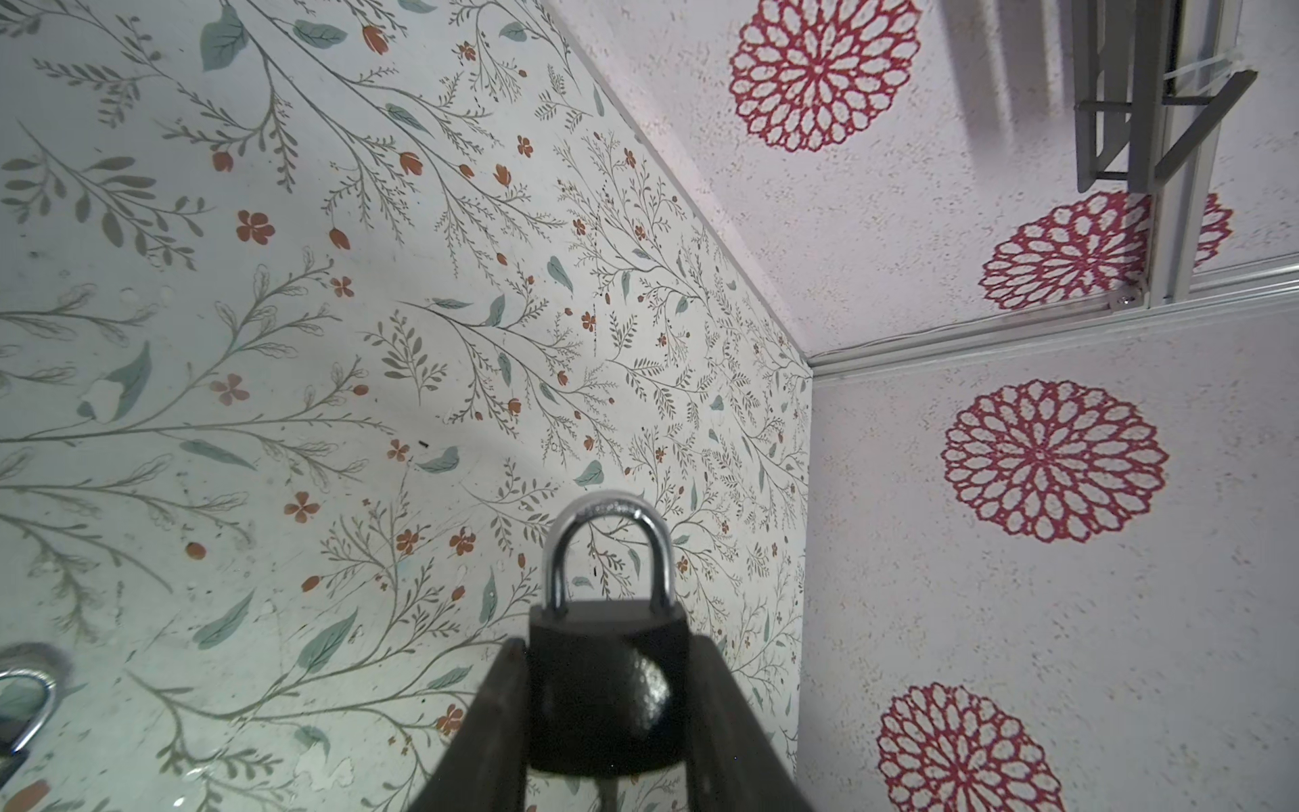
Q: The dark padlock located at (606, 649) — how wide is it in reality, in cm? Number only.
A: 3.1
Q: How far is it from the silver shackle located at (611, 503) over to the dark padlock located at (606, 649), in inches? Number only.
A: 1.0
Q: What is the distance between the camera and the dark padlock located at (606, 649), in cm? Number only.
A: 8.3
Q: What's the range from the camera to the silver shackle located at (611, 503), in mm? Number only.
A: 92
